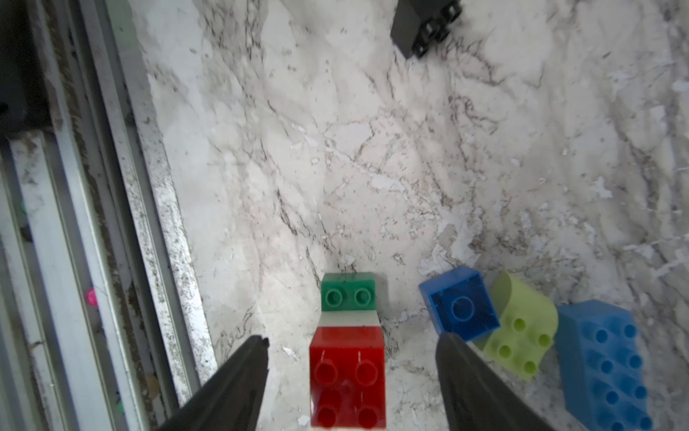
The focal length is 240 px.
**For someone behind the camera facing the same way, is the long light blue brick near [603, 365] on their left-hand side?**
no

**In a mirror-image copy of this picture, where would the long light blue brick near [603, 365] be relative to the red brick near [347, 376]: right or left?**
left

